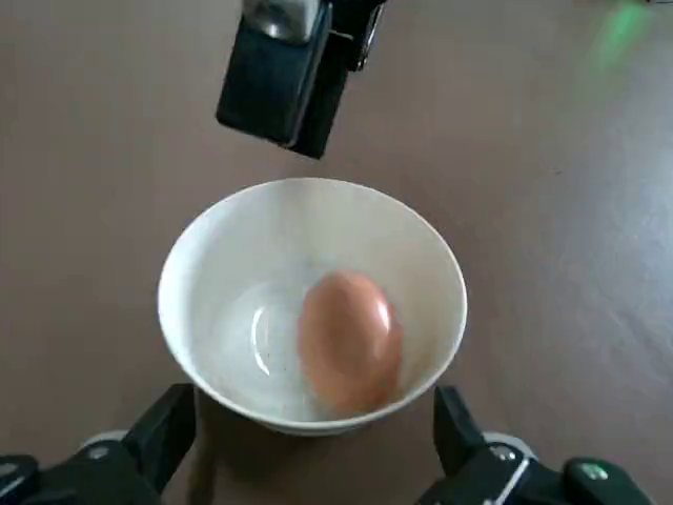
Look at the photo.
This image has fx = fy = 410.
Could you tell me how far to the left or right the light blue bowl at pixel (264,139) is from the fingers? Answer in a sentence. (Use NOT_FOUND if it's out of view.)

NOT_FOUND

In the camera's picture, would you move the gripper up or down to point at the egg at pixel (348,342)? Answer in a sentence. (Use NOT_FOUND if it's out of view.)

The answer is up.

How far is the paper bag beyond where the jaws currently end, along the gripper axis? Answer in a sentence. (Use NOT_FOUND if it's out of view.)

NOT_FOUND

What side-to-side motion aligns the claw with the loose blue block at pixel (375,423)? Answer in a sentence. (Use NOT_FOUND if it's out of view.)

NOT_FOUND

In gripper-forward terms, how far away is the white bowl at pixel (226,305) from the tips? Tell me briefly. (Use NOT_FOUND if it's out of view.)

Roughly 2.2 centimeters.

